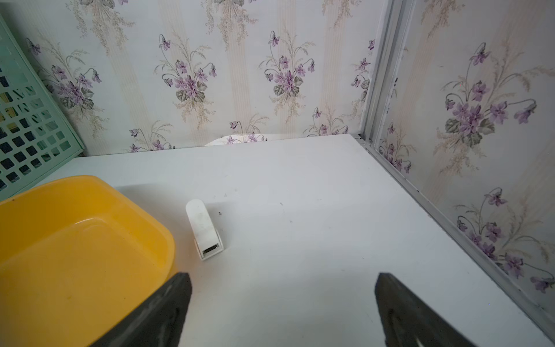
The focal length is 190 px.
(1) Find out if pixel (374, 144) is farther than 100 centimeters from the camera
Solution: No.
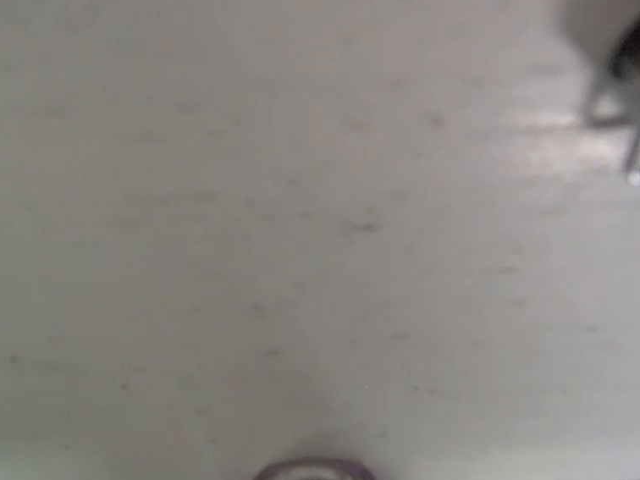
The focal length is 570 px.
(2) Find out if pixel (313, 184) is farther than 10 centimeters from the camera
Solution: No.
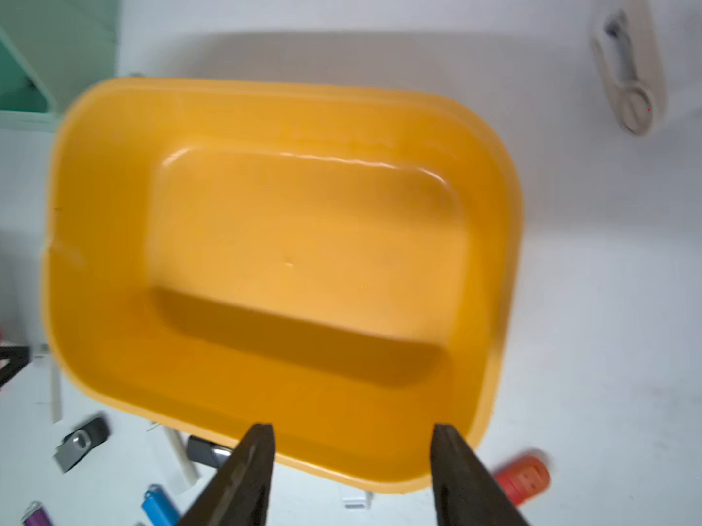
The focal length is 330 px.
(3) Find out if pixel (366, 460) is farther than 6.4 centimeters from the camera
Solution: Yes.
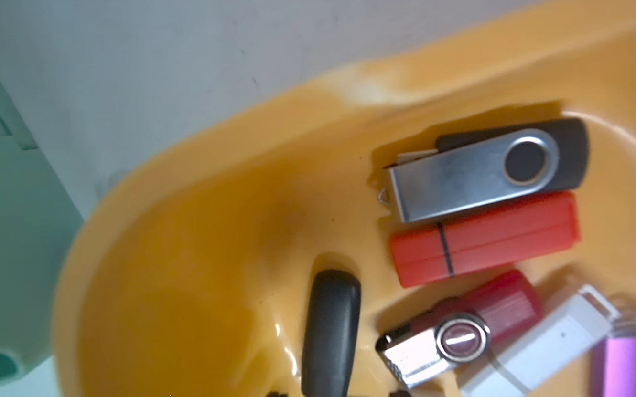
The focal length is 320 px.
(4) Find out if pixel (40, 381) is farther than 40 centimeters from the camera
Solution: No.
